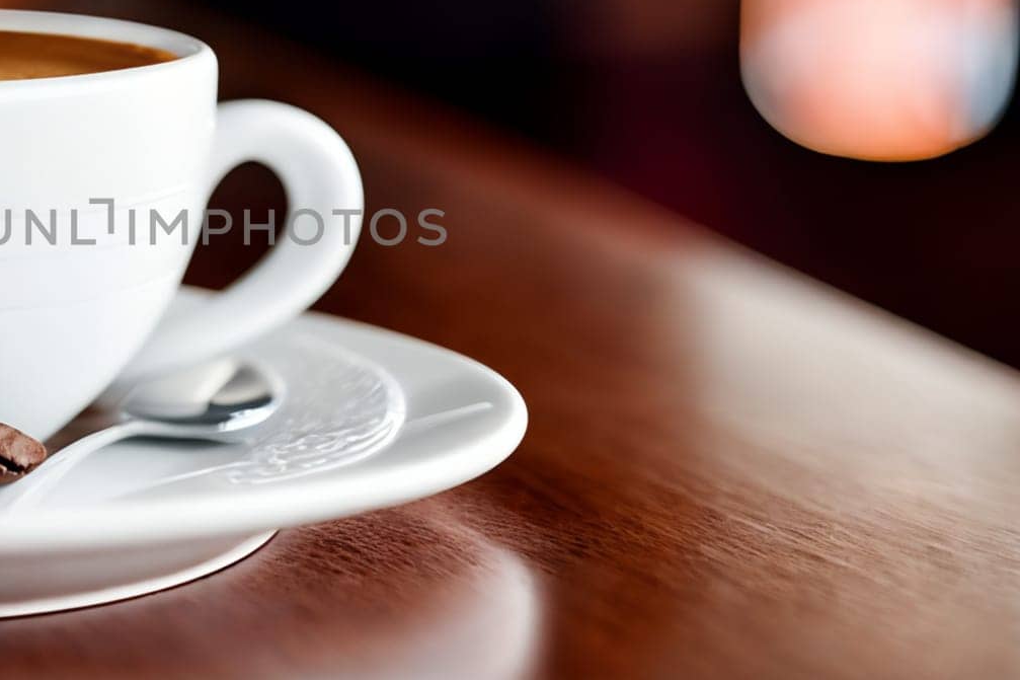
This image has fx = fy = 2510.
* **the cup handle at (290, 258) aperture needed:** 2.2 centimetres.
